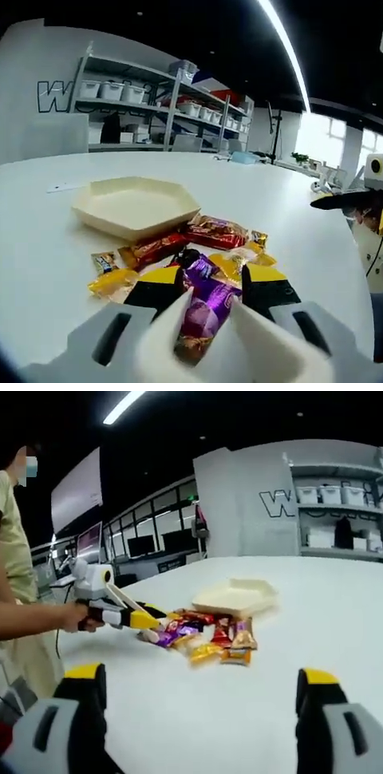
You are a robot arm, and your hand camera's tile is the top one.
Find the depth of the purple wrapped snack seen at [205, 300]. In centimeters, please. 11.4 cm
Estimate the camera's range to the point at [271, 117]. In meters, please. 1.654 m
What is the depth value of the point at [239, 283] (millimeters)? 143 mm
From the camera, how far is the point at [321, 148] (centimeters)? 389.2 cm
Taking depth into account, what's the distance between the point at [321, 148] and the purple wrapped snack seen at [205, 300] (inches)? 220.6 in
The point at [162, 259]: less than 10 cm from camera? Nope
